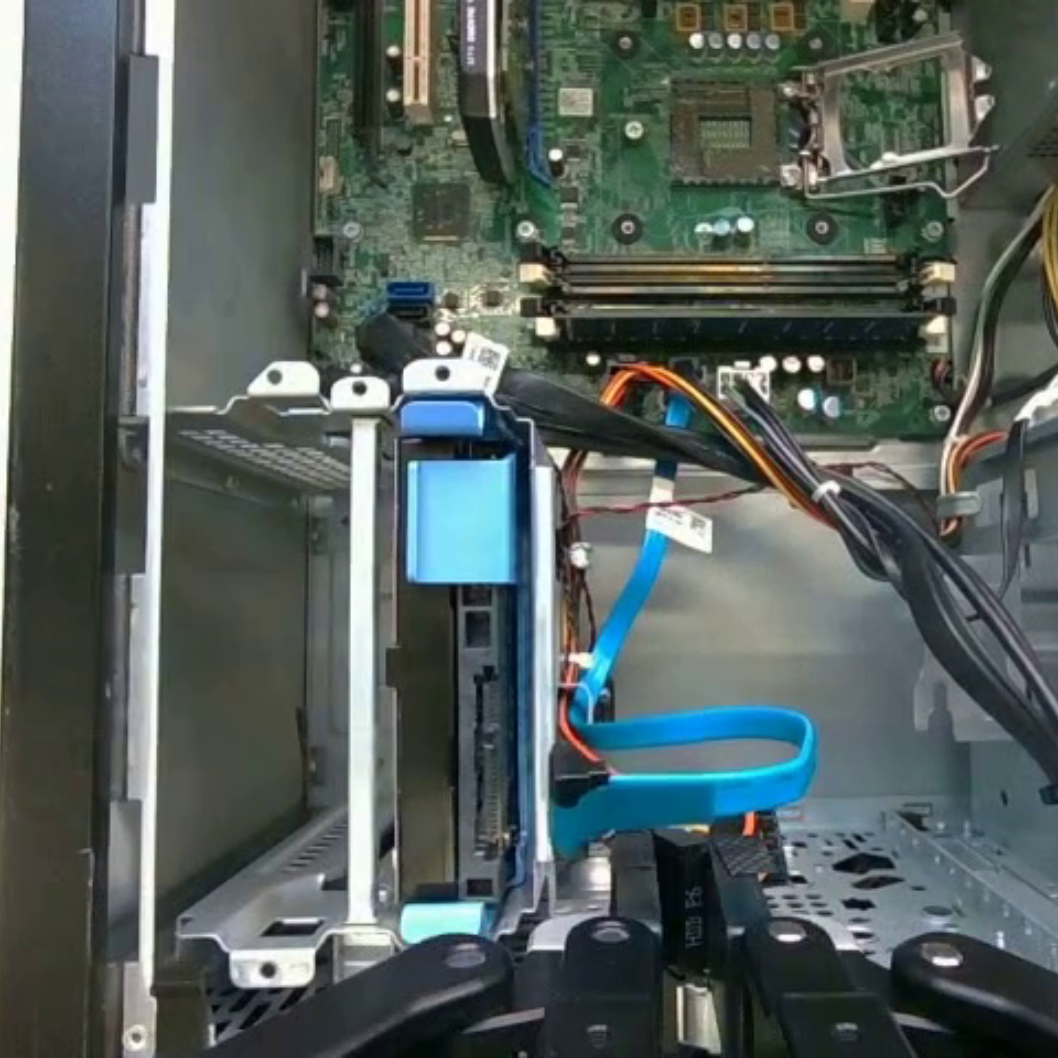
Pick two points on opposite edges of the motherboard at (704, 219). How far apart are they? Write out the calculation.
True size ≈ 24.4 cm
Opposite edges: (316, 219), (948, 219)
Size in pixels = 948 − 316 = 632 px
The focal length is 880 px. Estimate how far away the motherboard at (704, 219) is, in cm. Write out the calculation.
Depth = focal length × true size ÷ size in pixels = 880 × 24.4 ÷ 632 = 34.0 cm
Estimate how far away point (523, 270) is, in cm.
31.6
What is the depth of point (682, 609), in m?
0.346
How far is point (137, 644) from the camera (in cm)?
17.3
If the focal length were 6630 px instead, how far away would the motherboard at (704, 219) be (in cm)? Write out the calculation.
Depth = focal length × true size ÷ size in pixels = 6630 × 24.4 ÷ 632 = 256.0 cm
